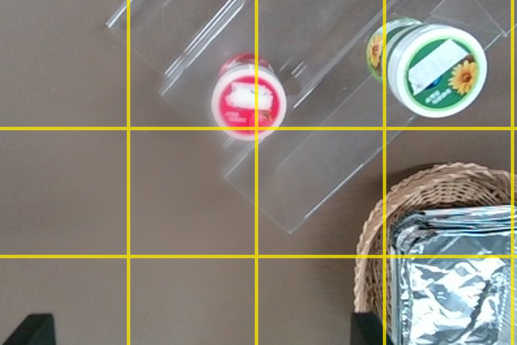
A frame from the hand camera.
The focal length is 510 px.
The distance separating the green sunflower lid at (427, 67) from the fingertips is 0.21 metres.
